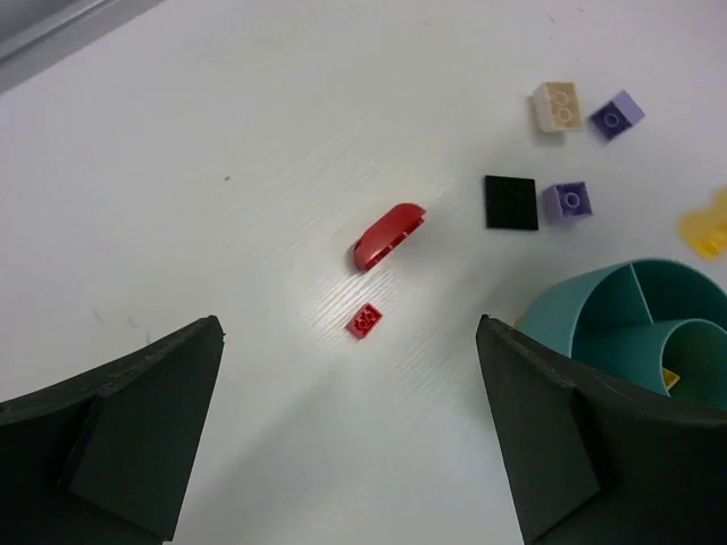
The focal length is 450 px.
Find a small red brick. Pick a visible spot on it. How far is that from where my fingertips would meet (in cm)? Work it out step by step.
Where the fingertips would meet: pixel (347, 328), depth ≈ 14.9 cm
Small red brick: pixel (367, 317), depth ≈ 34.4 cm
Ahead = object depth - fingertip depth = 34.4 - 14.9 = 19.5 cm
Right of the fingertips ≈ 0.6 cm
Down from the fingertips ≈ 1.6 cm
Distance = sqrt(ahead^2 + right^2 + down^2) = sqrt(19.5^2 + 0.6^2 + 1.6^2) = 19.6 cm
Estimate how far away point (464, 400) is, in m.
0.35
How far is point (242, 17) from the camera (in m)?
0.38
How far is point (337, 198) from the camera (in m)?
0.36
